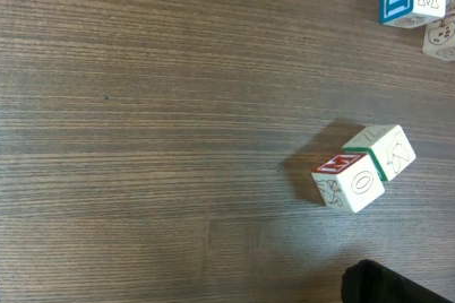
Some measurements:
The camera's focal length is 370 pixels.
<question>Could you tell me the width of the cube at <348, 181>? Answer in a sentence.</question>
<answer>A grasp on the cube at <348, 181> requires a jaw opening of about 38 millimetres.</answer>
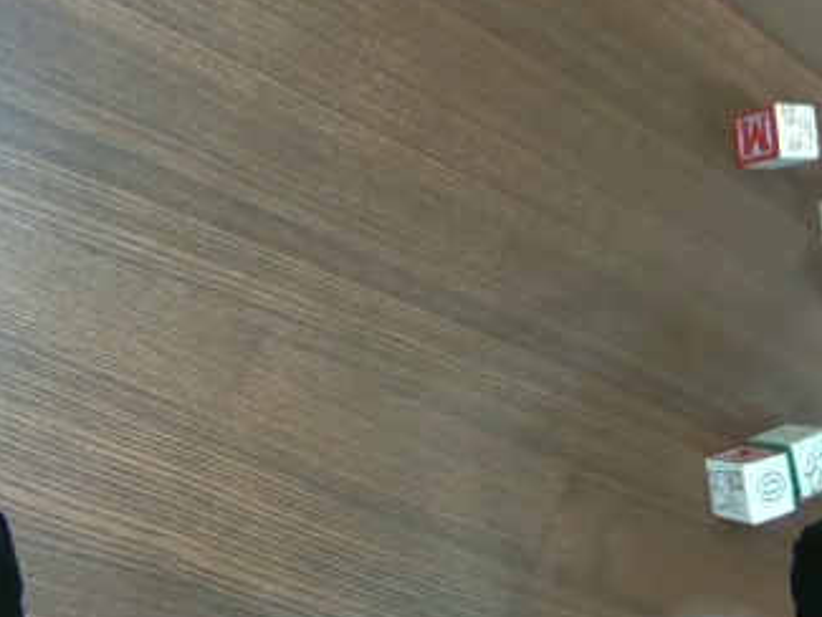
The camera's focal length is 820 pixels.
<question>Could you tell me the width of the top cube at <777, 132>? Answer in a sentence.</question>
<answer>A grasp on the top cube at <777, 132> requires a jaw opening of about 40 millimetres.</answer>
